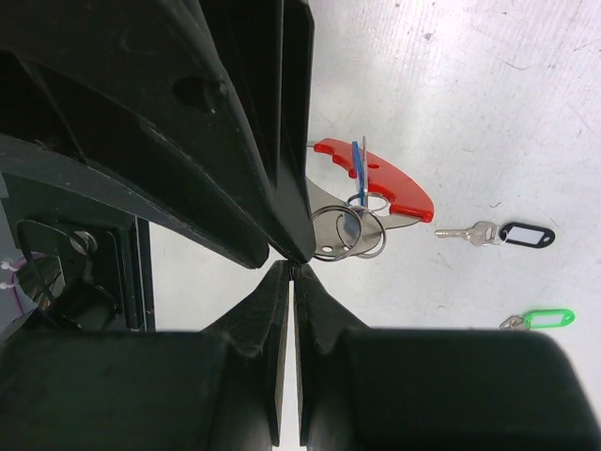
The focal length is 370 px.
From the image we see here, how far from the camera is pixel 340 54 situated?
11.13 inches

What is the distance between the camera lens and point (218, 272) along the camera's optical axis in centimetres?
40.0

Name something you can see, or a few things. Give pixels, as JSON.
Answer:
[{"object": "keyring", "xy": [357, 162]}]

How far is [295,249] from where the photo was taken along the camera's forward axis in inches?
4.70

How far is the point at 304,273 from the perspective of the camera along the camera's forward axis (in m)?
0.13

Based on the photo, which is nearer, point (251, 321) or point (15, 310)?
point (251, 321)

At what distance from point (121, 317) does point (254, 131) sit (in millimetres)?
407

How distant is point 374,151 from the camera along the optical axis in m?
0.32

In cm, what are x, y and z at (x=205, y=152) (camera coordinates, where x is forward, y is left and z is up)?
(7.7, 1.9, 1.5)

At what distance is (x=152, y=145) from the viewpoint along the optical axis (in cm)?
8.9

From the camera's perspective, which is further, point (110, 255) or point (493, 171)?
point (110, 255)

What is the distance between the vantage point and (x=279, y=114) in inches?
3.84

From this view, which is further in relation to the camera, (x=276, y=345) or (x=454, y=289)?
(x=454, y=289)

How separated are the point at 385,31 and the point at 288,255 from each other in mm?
222

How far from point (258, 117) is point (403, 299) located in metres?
0.33

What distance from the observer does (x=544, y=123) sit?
288 mm

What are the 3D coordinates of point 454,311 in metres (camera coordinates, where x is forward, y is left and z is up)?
(0.386, -0.163, -0.091)

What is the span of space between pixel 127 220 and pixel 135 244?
31 millimetres
